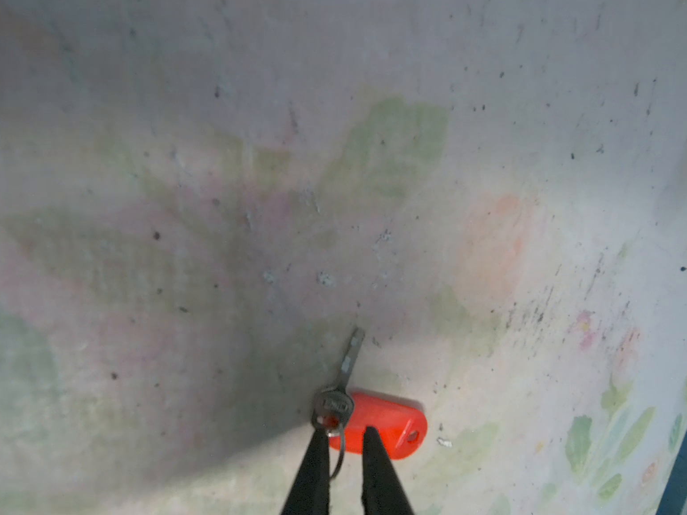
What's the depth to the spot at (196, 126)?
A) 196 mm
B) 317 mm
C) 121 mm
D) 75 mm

D)

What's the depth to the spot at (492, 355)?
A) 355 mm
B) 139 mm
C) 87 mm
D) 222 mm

B)

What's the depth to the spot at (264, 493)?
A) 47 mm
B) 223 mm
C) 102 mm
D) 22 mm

C)

